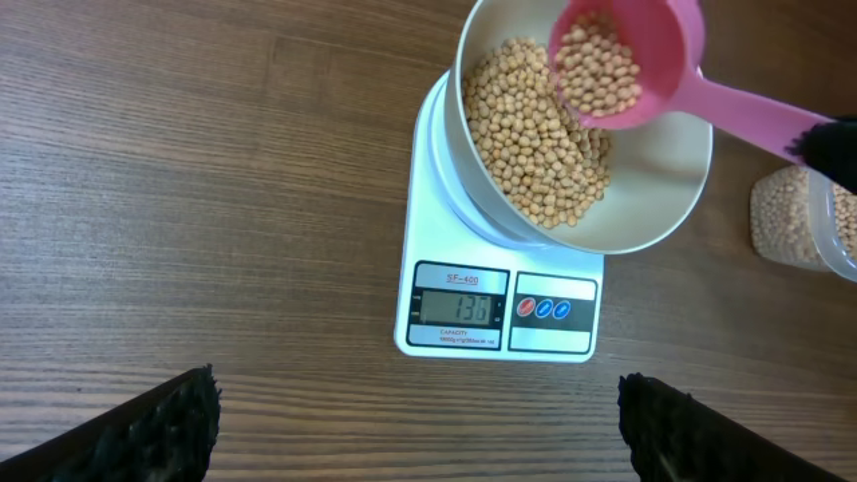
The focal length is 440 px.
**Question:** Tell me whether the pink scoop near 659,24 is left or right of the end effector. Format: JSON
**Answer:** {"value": "right"}

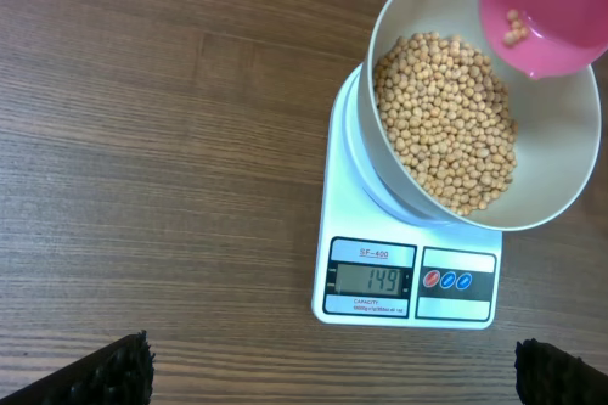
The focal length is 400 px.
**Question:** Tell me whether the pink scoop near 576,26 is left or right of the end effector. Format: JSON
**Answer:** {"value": "right"}

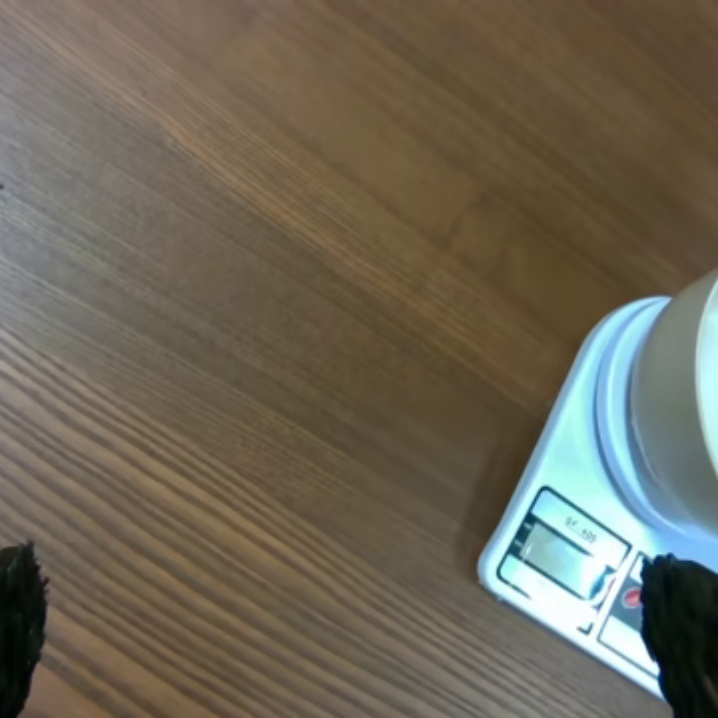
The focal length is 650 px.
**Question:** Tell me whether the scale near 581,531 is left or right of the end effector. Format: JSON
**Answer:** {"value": "right"}

